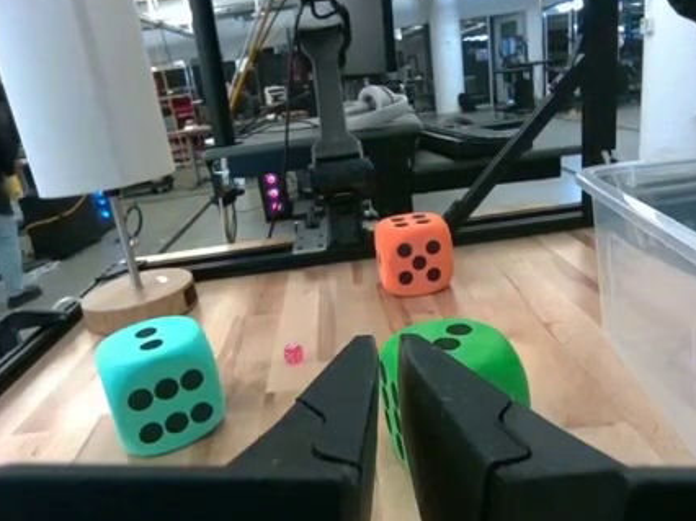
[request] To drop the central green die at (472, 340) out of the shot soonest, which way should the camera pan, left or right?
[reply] left
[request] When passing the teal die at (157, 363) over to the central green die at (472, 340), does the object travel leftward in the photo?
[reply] no
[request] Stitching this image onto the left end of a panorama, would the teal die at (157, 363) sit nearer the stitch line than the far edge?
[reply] no
